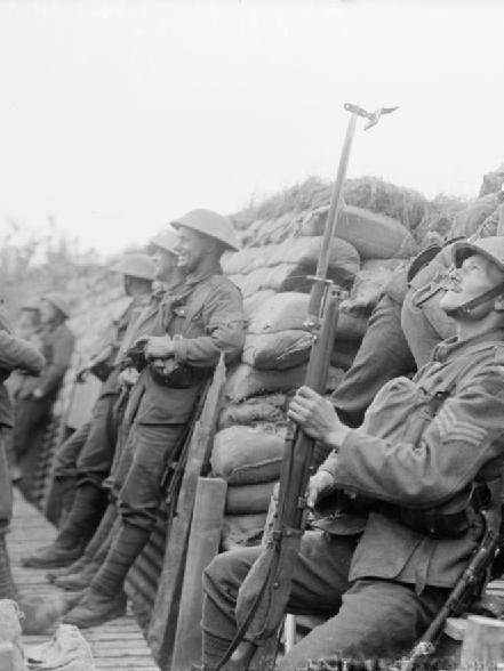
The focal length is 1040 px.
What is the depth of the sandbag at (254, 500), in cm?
575.0
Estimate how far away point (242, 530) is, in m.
5.684
